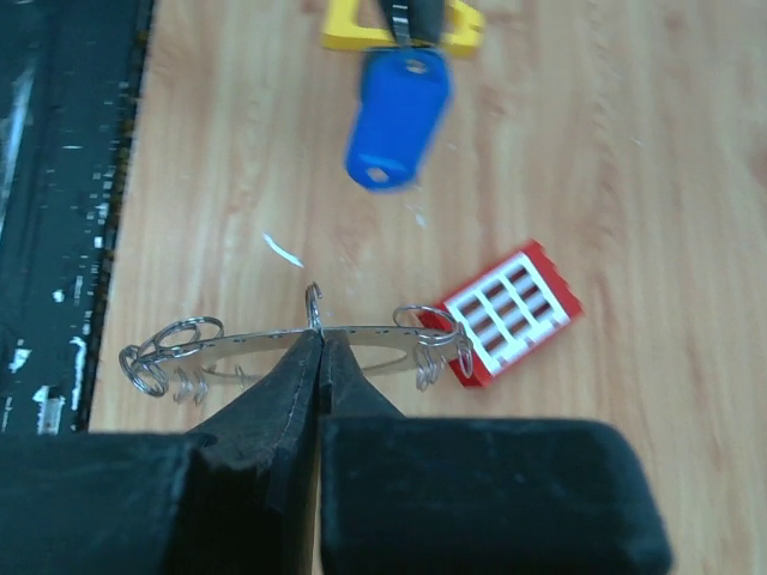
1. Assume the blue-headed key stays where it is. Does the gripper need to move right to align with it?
Yes.
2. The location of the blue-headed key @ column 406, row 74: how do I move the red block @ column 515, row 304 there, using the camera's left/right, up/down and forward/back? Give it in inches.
4.0 inches to the left, 2.6 inches up, 8.9 inches back.
